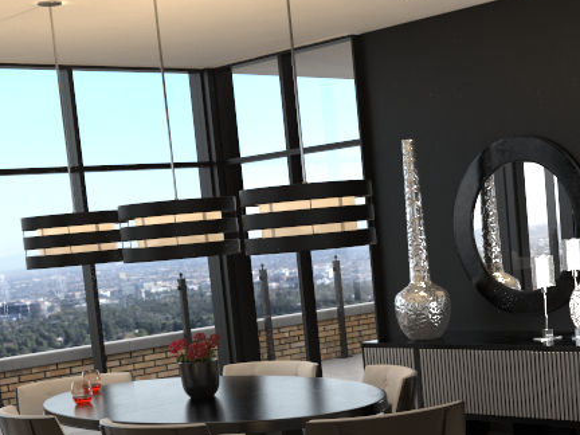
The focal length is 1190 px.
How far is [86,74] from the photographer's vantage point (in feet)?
28.0

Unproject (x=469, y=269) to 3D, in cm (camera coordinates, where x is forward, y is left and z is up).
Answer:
(736, -112, -32)

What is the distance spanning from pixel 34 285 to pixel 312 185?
157 inches

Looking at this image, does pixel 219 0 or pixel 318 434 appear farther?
pixel 219 0

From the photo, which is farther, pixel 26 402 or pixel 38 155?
pixel 38 155

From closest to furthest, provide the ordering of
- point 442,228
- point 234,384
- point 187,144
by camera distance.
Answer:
point 234,384
point 442,228
point 187,144

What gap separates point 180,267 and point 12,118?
63.8 inches

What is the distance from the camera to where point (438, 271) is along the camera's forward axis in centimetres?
759

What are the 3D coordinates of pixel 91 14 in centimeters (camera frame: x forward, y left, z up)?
(664, 105, 107)

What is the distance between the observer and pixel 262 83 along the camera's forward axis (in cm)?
876

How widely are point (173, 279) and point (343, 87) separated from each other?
1.94m

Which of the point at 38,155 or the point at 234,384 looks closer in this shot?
the point at 234,384

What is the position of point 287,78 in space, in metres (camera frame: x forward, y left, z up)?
(8.55, 0.01, 0.97)

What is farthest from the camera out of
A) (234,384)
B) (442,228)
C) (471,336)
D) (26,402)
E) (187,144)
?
(187,144)

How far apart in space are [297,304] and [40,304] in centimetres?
180

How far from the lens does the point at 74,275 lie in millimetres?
8337

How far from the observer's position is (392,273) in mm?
7903

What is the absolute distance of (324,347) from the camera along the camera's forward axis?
27.7 feet

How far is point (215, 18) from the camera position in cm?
704

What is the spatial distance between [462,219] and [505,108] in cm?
74

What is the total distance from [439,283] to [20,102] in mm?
3036

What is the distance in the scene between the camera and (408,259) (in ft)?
25.5

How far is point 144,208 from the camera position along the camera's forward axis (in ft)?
17.5
